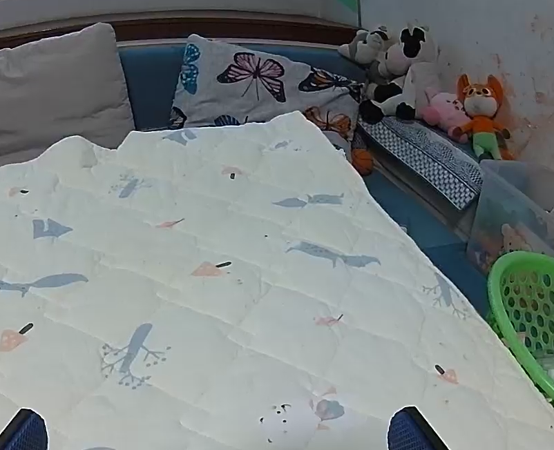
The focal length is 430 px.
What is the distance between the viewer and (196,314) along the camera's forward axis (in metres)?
0.32

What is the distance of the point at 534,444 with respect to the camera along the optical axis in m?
0.25

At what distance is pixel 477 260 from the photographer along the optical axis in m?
0.99

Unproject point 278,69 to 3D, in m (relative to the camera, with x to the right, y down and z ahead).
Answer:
(0.015, -0.486, 1.266)

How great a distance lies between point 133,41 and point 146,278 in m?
1.28

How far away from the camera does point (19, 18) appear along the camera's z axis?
146.6 cm

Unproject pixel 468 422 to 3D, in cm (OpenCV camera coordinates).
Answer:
(14.5, 13.6, 26.4)

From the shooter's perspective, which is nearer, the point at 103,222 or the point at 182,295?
the point at 182,295

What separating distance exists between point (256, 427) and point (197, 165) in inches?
14.68

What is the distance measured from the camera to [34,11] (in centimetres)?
148.2

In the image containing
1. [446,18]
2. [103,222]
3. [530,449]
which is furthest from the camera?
[446,18]

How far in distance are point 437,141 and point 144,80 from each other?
0.89m

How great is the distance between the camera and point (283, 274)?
381 mm

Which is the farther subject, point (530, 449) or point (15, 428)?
point (530, 449)

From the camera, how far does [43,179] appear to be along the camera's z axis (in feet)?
1.60

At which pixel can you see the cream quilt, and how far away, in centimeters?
[147,307], 32.3 centimeters

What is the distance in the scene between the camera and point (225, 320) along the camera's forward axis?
1.056 ft

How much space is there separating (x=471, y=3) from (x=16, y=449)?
4.983 feet
